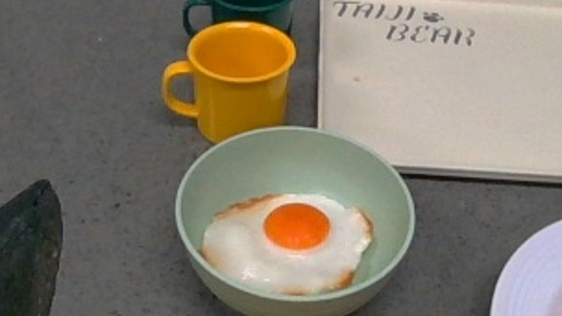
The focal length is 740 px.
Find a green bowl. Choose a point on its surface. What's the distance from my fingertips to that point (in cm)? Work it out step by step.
Where the fingertips would meet: at (369, 207), depth ~ 10.2 cm
Green bowl: at (272, 159), depth ~ 46.7 cm
Ahead = object depth - fingertip depth = 46.7 - 10.2 = 36.5 cm
Right of the fingertips ~ -2.4 cm
Down from the fingertips ~ 3.6 cm
Distance = sqrt(ahead**2 + right**2 + down**2) = sqrt(36.5**2 + (-2.4)**2 + 3.6**2) = 36.8 cm
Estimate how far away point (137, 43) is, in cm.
65.6
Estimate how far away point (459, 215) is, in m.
0.495
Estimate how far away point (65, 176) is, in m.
0.504
